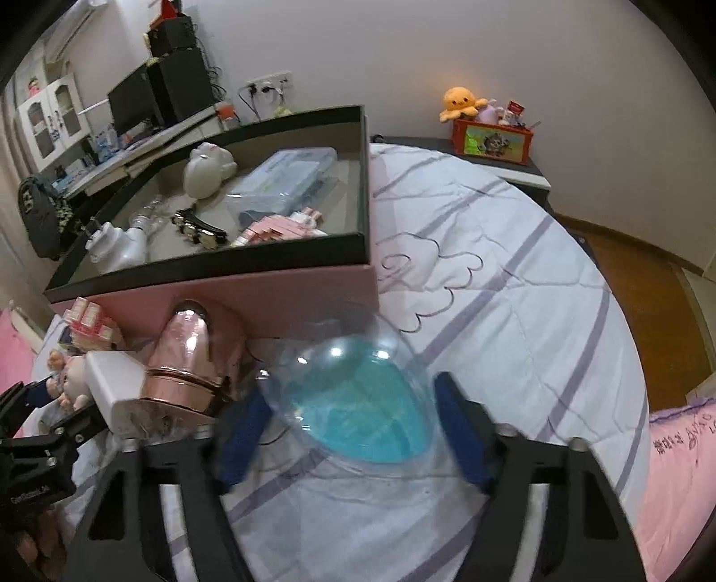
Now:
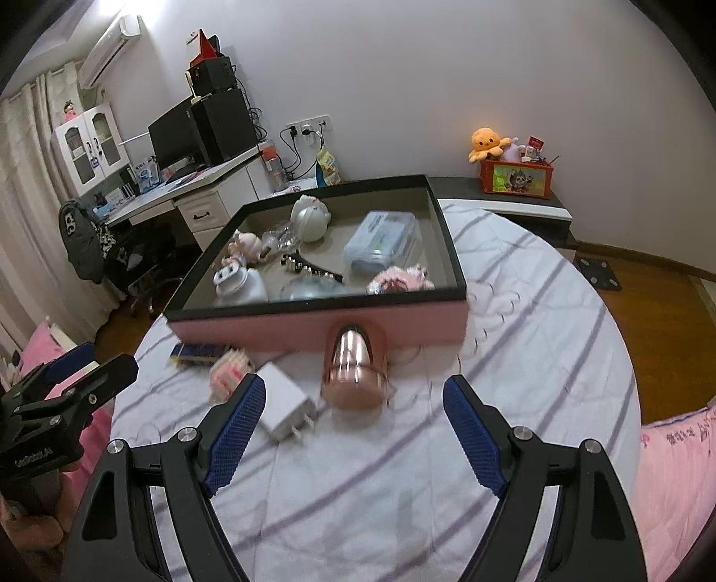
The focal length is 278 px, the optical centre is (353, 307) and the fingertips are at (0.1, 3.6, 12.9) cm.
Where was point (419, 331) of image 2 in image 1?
[295, 312]
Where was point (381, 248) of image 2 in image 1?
[273, 191]
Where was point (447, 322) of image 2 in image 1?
[343, 297]
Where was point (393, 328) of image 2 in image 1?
[251, 307]
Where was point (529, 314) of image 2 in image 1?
[497, 290]
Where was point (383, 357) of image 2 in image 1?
[228, 358]
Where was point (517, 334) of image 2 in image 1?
[477, 322]
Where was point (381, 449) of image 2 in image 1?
[232, 498]
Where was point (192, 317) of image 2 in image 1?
[67, 294]
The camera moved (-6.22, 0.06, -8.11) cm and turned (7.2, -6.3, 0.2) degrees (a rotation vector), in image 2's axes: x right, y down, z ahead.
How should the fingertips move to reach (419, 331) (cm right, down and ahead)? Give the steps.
Same point in image 1: (295, 312)
Lens distortion: small
With the camera's turn undone = (295, 312) rotated by (-7.2, 6.3, -0.2) degrees = (326, 347)
Shift in x = 326 − 419 = -93 px
Pixels from centre = 326 − 353 = -27 px
Depth = (focal length × move right − pixels from centre × move ahead) ÷ shift = (278 × (-6.22) − (-27) × (-8.11)) ÷ (-93) = (-1729.16 − 218.97) ÷ (-93) = -1948.13 ÷ (-93) = 20.9 cm
Right of the camera ≈ 5.2 cm
Down from the camera ≈ 1.8 cm
From the fingertips = (right, down, depth) − fingertips = (5.2, 1.8, 20.9) − (0.1, 3.6, 12.9) = (5.1, -1.8, 8.0) cm
Between the fingers? no
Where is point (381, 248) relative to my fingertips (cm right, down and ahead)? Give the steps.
Same point in image 1: (273, 191)
Lens distortion: too large to triangulate
Depth ≈ 26.3 cm
Right of the camera ≈ 2.8 cm
Down from the camera ≈ -5.7 cm
From the fingertips = (right, down, depth) − fingertips = (2.8, -5.7, 26.3) − (0.1, 3.6, 12.9) = (2.7, -9.3, 13.4) cm
Between the fingers? no
